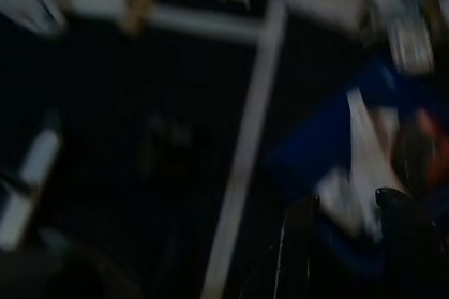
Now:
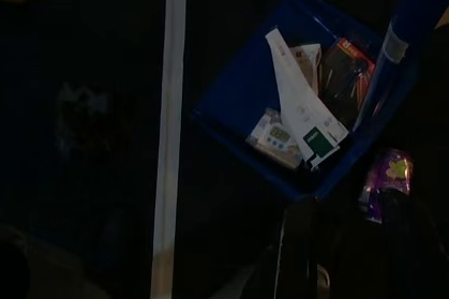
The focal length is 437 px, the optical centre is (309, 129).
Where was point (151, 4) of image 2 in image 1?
[243, 51]
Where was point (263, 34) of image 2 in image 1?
[344, 93]
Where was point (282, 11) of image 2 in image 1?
[365, 73]
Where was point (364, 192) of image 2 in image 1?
hidden
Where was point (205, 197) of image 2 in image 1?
[262, 241]
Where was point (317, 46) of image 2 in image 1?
[395, 114]
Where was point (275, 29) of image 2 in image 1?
[357, 90]
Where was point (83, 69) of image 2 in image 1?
[172, 99]
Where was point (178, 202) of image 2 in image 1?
[236, 240]
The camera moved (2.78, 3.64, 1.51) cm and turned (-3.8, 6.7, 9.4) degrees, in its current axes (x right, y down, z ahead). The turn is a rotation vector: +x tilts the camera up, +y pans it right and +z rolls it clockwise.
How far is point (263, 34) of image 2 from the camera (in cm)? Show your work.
Same point in image 1: (344, 93)
Lens distortion: small
Corrected for the turn = (344, 93) rotated by (3.8, -6.7, -9.4) degrees = (284, 63)
Parallax in y = 63 − 34 = 29 px
Pixels from centre = 63 − 129 = -66 px
Depth = (focal length × move down − pixels from centre × move ahead) / parallax = (437 × 3.64 − (-66) × 1.51) / 29 = (1590.68 − (-99.66)) / 29 = 1690.34 / 29 = 58.3 cm
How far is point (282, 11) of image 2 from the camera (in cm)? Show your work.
Same point in image 1: (365, 73)
Lens distortion: small
Corrected for the turn = (365, 73) rotated by (3.8, -6.7, -9.4) degrees = (302, 40)
Parallax in y = 40 − 11 = 29 px
Pixels from centre = 40 − 129 = -89 px
Depth = (focal length × move down − pixels from centre × move ahead) / parallax = (437 × 3.64 − (-89) × 1.51) / 29 = (1590.68 − (-134.39)) / 29 = 1725.07 / 29 = 59.5 cm
